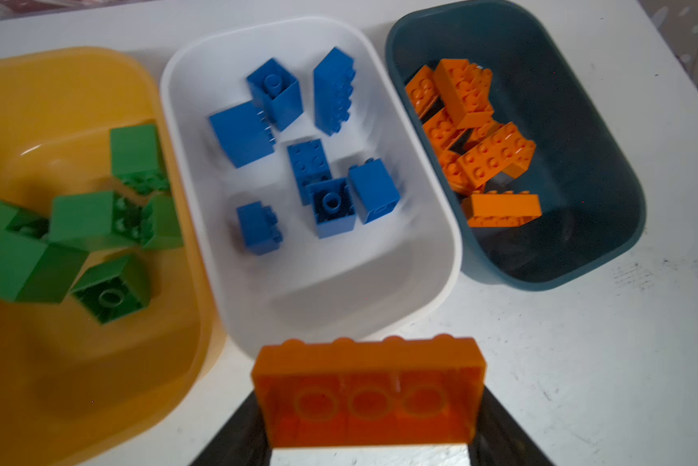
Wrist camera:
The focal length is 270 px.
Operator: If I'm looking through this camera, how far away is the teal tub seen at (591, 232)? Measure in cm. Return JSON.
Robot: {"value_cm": 25.3}
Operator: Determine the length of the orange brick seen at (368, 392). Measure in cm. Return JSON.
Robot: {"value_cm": 6.5}
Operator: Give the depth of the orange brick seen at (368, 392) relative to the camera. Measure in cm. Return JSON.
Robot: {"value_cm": 7.9}
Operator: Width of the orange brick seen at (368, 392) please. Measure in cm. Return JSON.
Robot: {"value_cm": 3.1}
